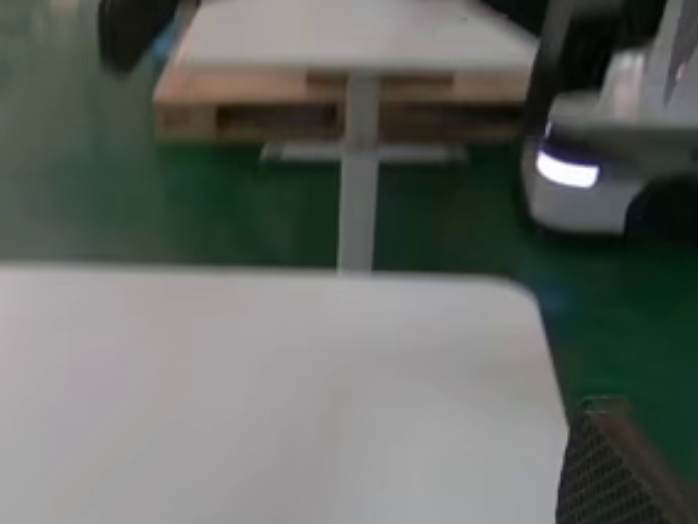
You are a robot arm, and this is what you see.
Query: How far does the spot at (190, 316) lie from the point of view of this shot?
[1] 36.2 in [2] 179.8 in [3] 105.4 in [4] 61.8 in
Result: [1]
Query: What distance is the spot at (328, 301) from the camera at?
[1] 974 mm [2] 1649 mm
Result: [1]
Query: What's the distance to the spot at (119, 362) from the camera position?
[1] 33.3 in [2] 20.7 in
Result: [1]
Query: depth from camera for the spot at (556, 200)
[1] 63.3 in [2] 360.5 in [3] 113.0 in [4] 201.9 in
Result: [1]
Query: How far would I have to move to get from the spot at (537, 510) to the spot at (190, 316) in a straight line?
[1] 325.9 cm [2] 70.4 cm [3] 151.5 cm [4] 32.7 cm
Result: [4]
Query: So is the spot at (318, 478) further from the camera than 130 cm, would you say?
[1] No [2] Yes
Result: [1]
